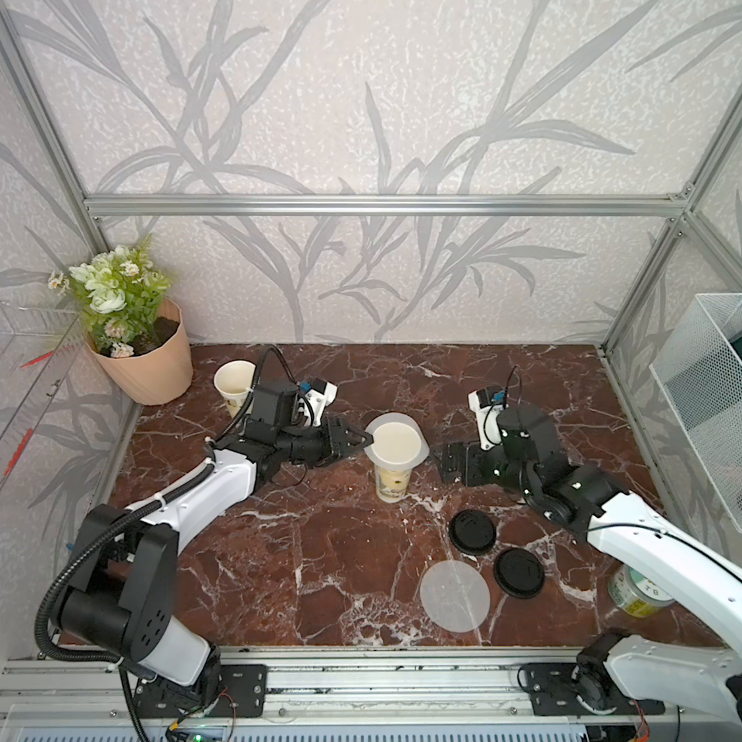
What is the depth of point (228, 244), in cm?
105.0
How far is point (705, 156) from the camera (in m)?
0.895
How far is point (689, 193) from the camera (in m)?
0.935
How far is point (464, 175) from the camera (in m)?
0.941
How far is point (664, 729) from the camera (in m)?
0.716
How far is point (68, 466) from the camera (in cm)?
95.4
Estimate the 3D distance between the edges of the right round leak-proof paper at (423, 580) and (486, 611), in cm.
11.8
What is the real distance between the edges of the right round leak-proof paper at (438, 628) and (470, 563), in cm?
12.3
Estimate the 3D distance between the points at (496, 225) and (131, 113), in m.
0.726
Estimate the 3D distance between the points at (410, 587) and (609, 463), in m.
0.502
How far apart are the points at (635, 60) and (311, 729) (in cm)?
117.7
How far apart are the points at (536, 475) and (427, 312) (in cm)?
68.1
